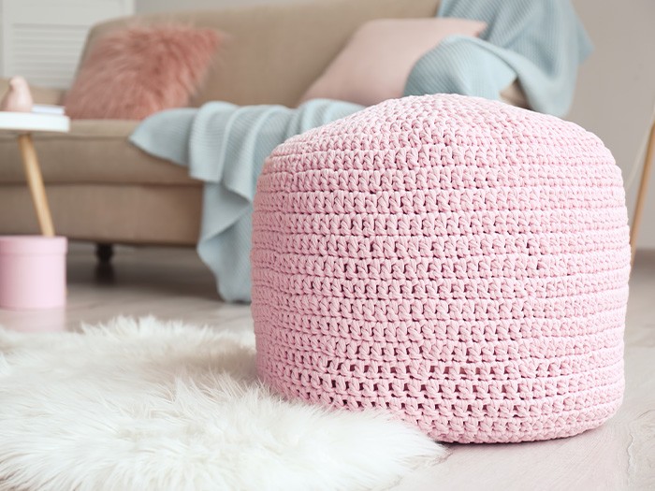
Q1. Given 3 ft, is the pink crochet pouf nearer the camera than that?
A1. no

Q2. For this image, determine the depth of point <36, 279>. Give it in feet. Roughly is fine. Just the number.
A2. 9

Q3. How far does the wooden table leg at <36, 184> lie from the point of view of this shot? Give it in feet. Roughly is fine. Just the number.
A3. 9

